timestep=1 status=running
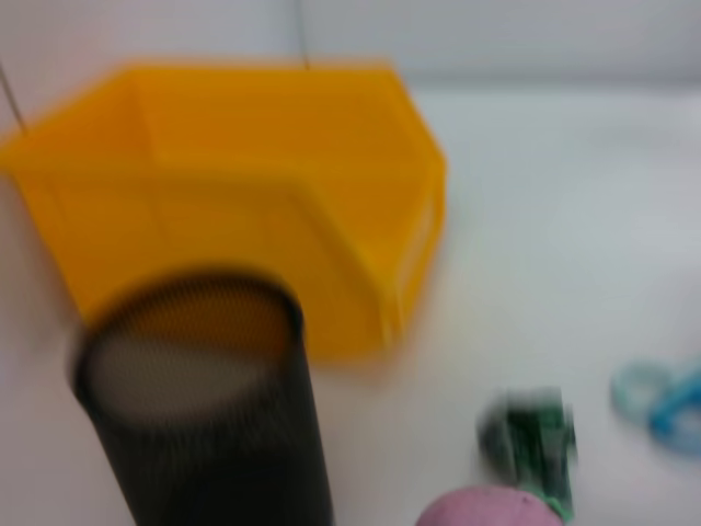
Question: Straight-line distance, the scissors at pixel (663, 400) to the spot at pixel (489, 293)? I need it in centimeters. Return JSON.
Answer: {"result_cm": 12.1}

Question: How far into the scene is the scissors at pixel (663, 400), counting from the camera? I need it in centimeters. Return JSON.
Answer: {"result_cm": 31.6}

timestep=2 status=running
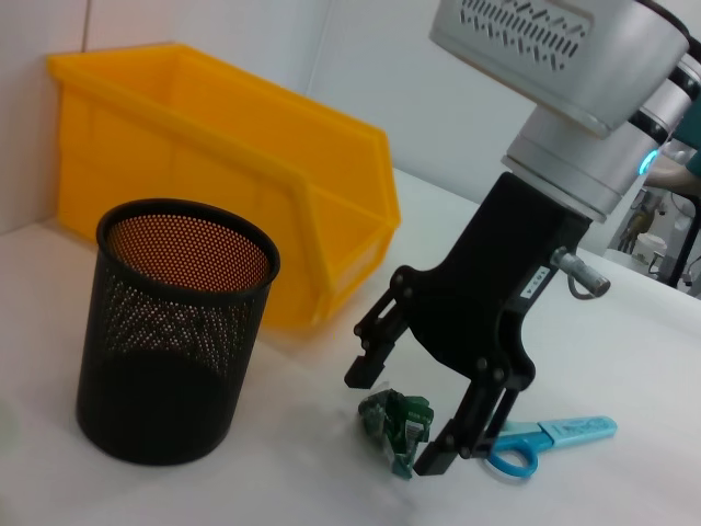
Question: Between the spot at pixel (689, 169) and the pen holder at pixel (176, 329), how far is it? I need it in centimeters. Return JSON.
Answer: {"result_cm": 122.4}

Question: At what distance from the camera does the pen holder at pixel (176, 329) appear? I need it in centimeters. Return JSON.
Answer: {"result_cm": 28.4}

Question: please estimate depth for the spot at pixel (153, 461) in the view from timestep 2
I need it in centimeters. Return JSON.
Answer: {"result_cm": 31.9}

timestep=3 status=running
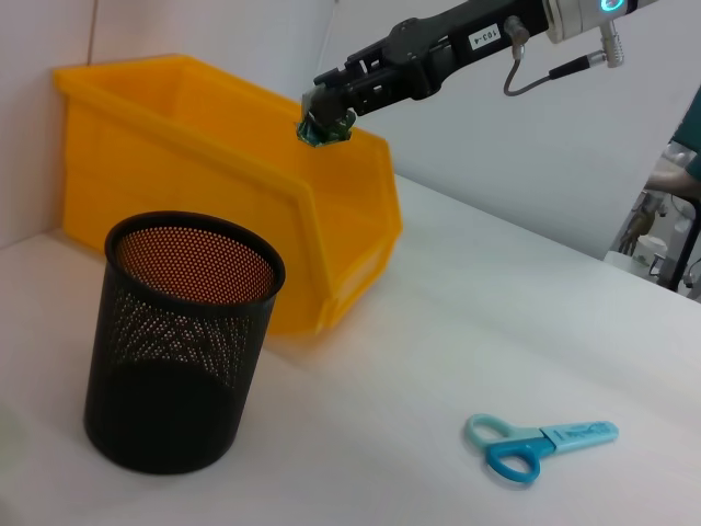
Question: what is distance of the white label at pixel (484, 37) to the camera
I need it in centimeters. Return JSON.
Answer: {"result_cm": 41.2}

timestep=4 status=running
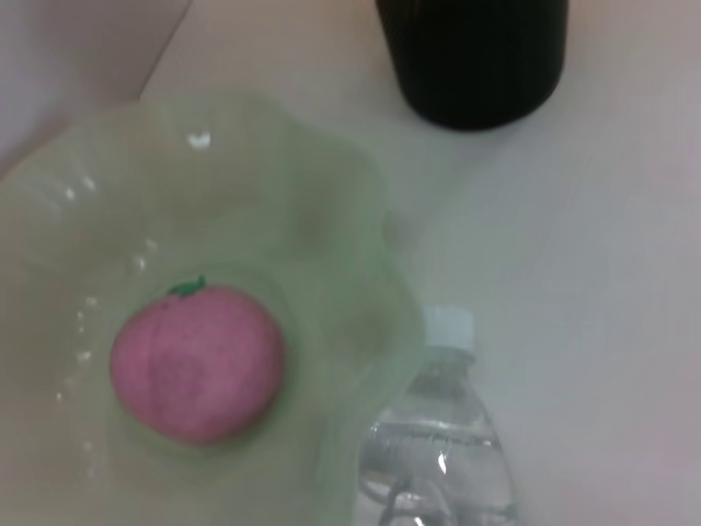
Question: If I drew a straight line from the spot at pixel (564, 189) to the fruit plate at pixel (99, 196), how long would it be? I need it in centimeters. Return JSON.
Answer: {"result_cm": 21.1}

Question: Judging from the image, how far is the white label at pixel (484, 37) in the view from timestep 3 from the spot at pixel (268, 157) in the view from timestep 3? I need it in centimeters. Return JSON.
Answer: {"result_cm": 19.1}

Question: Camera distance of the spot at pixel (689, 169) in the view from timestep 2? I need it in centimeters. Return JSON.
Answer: {"result_cm": 125.5}

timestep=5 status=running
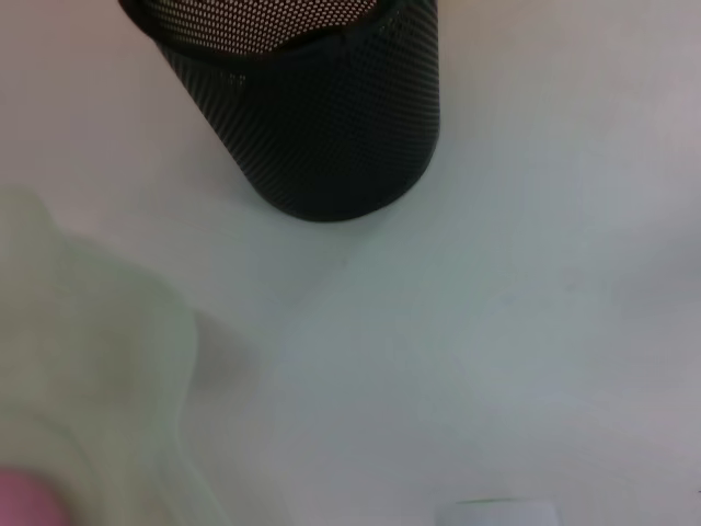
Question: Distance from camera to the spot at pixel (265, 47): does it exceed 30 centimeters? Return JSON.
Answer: {"result": false}

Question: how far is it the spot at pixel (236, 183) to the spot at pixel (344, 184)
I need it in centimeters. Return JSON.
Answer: {"result_cm": 5.7}

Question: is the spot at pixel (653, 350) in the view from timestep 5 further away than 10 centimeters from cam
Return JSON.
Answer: {"result": true}

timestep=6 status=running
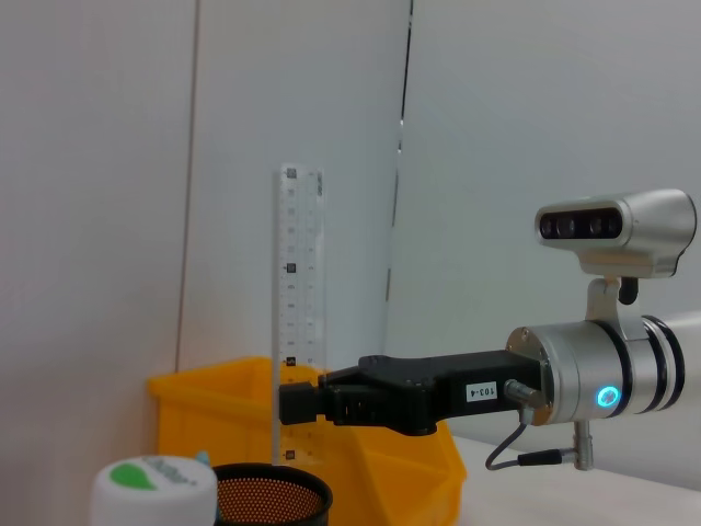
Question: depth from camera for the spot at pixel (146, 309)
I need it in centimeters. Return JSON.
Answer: {"result_cm": 51.3}

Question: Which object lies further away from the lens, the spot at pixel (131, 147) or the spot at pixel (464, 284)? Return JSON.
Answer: {"result": "spot at pixel (464, 284)"}

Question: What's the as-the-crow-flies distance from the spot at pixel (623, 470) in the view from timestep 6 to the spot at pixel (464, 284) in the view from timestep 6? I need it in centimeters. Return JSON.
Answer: {"result_cm": 28.4}

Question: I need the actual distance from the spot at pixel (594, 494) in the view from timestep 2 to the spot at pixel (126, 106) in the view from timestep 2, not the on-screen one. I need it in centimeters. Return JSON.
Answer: {"result_cm": 36.2}

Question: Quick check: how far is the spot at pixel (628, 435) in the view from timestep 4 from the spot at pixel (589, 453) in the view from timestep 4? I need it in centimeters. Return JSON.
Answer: {"result_cm": 1.6}

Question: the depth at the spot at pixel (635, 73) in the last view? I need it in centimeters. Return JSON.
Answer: {"result_cm": 75.7}

